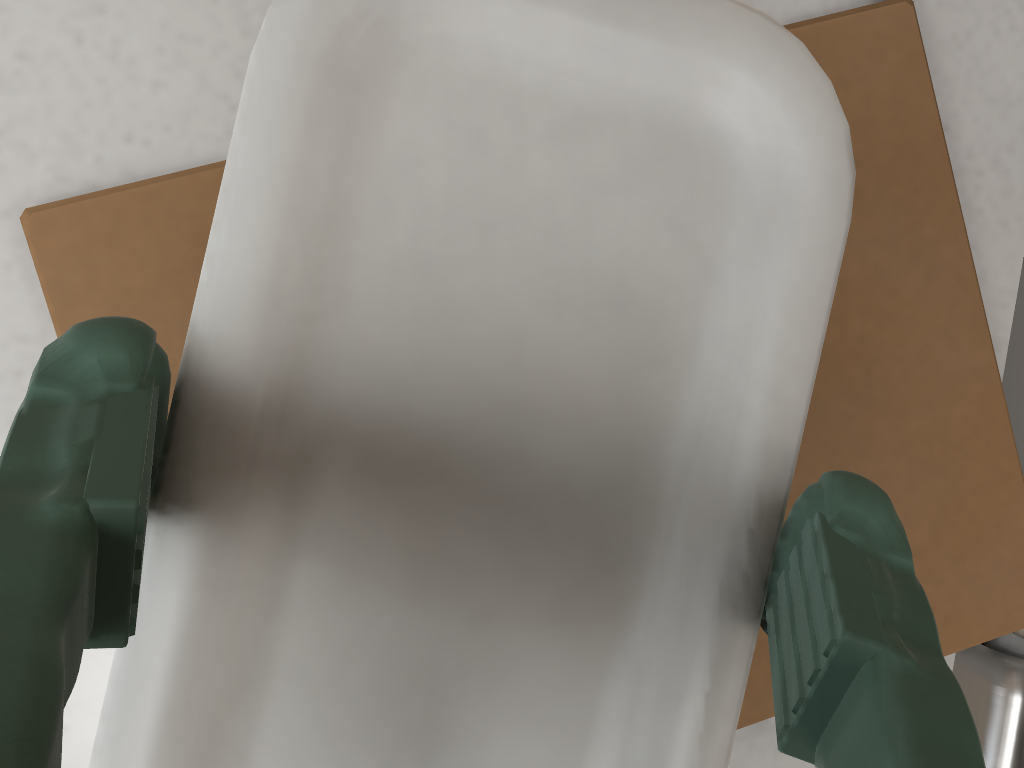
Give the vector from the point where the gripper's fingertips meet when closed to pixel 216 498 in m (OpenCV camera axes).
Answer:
(-0.039, 0.002, -0.012)

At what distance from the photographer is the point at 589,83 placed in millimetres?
133

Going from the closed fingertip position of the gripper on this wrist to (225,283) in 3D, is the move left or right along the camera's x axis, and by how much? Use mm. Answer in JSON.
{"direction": "left", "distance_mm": 38}

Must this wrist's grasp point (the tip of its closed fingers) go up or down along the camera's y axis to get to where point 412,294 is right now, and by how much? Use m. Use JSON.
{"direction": "up", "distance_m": 0.028}

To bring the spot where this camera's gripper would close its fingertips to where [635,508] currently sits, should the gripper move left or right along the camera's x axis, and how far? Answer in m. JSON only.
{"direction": "right", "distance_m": 0.024}

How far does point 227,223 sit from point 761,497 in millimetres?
92

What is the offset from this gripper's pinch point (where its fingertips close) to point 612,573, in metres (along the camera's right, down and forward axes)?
(0.020, 0.016, 0.001)

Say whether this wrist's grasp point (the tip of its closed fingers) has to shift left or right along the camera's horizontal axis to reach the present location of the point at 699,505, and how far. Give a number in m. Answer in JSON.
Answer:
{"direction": "right", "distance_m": 0.034}

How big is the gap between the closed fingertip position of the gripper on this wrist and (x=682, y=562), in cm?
3.5

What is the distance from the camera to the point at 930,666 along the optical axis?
10.4 cm

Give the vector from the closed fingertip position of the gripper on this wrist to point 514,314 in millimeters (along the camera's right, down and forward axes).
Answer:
(4, -25, -3)

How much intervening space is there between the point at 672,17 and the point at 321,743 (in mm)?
125

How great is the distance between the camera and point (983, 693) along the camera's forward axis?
0.34 m

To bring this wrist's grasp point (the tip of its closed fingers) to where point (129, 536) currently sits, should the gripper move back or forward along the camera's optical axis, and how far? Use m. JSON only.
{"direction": "back", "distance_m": 0.043}

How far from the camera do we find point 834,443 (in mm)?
241

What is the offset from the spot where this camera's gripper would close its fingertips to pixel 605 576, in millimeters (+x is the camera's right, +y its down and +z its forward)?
(19, 17, 1)

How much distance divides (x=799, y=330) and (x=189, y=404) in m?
0.10

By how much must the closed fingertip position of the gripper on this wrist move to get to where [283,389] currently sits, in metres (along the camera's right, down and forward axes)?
(-0.030, -0.014, -0.008)

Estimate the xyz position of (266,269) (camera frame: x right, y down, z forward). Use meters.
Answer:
(-0.036, -0.017, 0.123)

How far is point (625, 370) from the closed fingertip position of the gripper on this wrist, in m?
0.03
